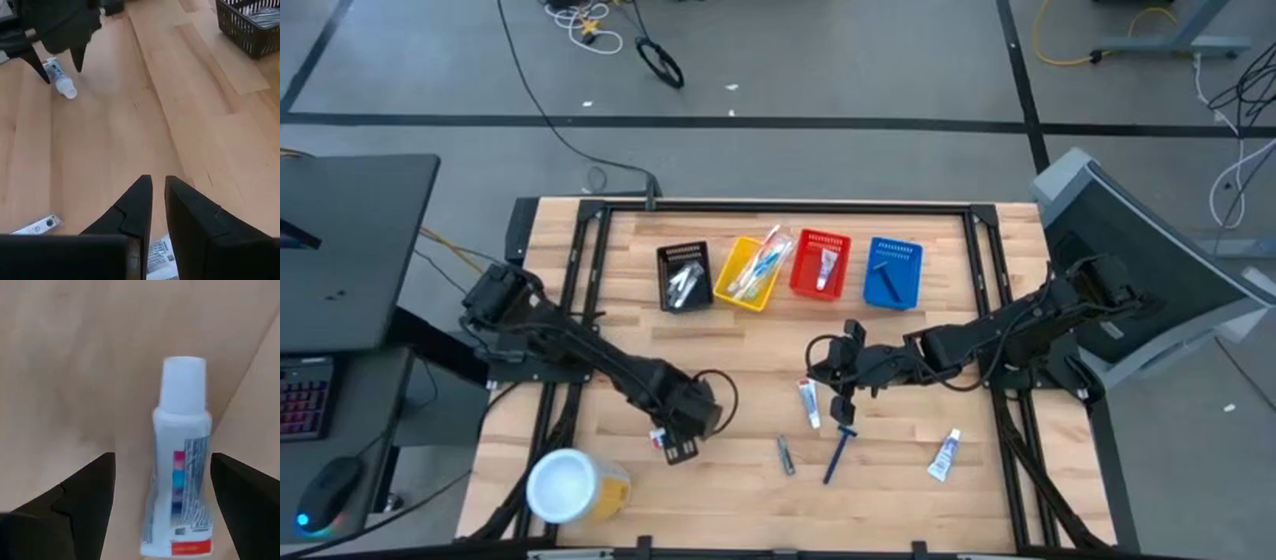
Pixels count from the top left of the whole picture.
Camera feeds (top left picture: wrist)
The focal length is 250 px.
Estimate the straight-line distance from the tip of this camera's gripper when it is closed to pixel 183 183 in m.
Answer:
0.015

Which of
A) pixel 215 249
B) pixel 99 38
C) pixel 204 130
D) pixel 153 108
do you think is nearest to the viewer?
pixel 215 249

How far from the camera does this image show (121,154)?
0.273m

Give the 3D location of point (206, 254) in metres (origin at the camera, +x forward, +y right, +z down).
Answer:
(0.062, 0.016, 0.028)

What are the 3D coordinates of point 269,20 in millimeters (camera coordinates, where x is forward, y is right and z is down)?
(363, 186, -172)

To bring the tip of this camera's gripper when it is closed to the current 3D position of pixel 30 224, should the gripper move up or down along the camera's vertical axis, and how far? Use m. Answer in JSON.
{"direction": "down", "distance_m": 0.061}

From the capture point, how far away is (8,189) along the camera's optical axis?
0.262 meters

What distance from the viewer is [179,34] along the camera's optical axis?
1.280 ft

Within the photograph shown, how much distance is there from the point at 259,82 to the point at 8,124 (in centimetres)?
32.0

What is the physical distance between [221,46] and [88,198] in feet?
0.918

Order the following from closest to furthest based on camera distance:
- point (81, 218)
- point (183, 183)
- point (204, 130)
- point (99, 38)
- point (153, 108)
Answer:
point (183, 183), point (81, 218), point (204, 130), point (153, 108), point (99, 38)

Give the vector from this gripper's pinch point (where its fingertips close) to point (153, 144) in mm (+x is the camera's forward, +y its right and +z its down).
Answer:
(166, 5, -15)

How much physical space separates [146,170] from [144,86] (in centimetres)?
12.5

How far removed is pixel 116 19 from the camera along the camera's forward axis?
44.1 centimetres

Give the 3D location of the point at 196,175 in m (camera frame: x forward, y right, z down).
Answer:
(0.248, 0.055, 0.035)

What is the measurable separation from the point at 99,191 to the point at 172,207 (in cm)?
17.0

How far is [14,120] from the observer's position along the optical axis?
0.323 m

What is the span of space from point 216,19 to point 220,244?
0.423 metres

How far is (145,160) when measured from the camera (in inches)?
10.41

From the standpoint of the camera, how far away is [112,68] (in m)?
0.360

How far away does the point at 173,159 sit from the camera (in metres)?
0.261

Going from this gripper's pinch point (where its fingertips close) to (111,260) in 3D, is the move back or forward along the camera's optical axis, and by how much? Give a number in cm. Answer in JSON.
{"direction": "back", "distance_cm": 7.5}

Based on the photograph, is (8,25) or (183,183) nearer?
(183,183)

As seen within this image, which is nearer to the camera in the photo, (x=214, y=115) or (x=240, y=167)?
(x=240, y=167)

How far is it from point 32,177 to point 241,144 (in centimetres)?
22.4

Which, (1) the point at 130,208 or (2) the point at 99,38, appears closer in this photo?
(1) the point at 130,208

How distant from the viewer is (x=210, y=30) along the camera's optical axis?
1.271 feet
